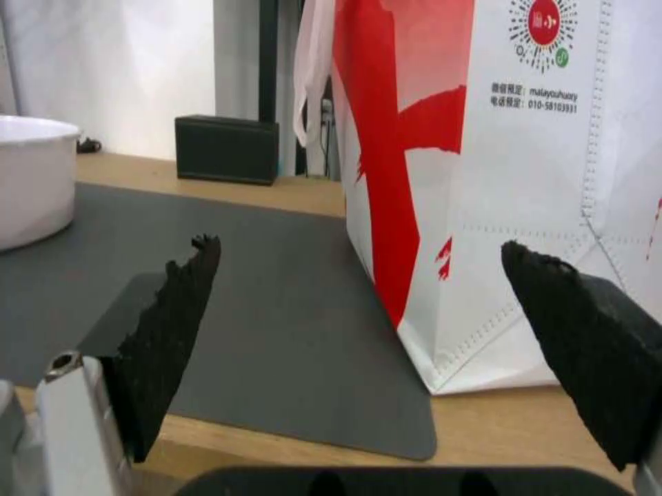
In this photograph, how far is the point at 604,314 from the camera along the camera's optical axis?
0.080m

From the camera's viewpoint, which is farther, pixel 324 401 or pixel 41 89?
pixel 41 89

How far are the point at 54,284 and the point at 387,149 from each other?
35.2 cm

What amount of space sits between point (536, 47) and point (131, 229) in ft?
1.604

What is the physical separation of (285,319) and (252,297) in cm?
5.0

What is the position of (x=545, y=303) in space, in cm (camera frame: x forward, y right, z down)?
(9.9, 6.4, 1.3)

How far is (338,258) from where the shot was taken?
0.467 meters

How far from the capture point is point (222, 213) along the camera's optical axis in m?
0.551

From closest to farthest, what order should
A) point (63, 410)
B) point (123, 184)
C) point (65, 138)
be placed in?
point (63, 410), point (65, 138), point (123, 184)

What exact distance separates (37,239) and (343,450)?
0.413 metres

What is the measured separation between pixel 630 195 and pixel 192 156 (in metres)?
0.698

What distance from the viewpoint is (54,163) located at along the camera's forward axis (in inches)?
15.16

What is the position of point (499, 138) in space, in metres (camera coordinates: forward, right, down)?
(0.212, 0.107, -0.052)

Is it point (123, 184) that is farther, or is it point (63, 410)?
point (123, 184)

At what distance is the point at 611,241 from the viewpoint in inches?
9.18

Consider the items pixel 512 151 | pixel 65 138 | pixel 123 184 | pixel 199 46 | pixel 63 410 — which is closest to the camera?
pixel 63 410

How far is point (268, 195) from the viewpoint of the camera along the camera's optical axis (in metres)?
0.676

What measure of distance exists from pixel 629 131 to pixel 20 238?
56.7 centimetres

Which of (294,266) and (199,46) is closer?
(294,266)

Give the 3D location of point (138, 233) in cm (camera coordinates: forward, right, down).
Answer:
(46.4, -26.6, -1.4)

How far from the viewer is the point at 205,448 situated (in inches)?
8.55

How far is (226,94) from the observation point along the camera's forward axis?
0.872m

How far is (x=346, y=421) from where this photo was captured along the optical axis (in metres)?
0.240
